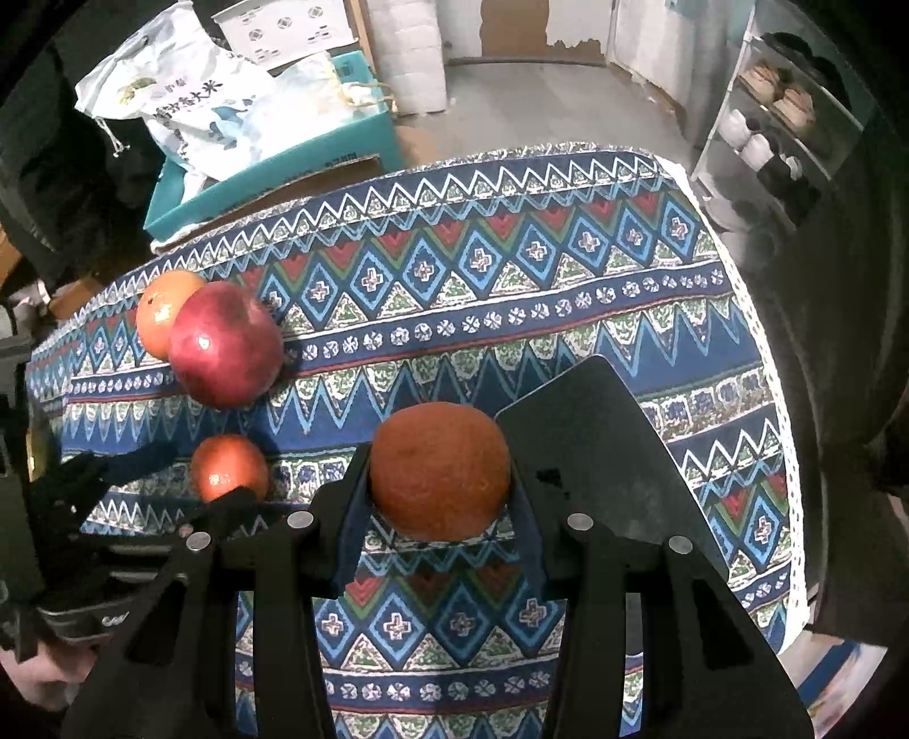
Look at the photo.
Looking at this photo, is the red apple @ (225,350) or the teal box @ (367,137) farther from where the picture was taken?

teal box

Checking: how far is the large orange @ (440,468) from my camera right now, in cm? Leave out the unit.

9.0

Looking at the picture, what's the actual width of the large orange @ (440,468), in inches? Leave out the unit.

1.6

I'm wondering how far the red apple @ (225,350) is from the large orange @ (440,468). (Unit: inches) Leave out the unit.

5.0

